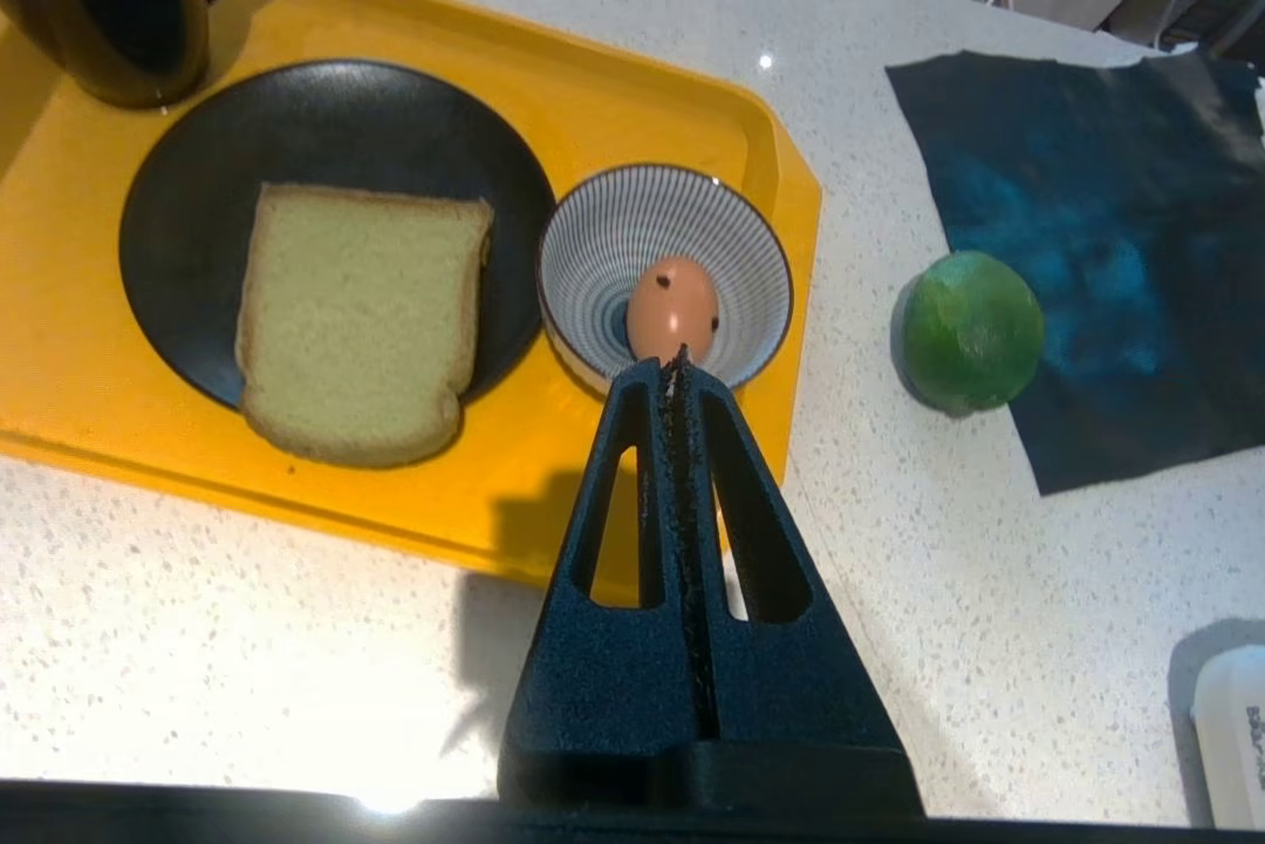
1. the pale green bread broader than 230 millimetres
no
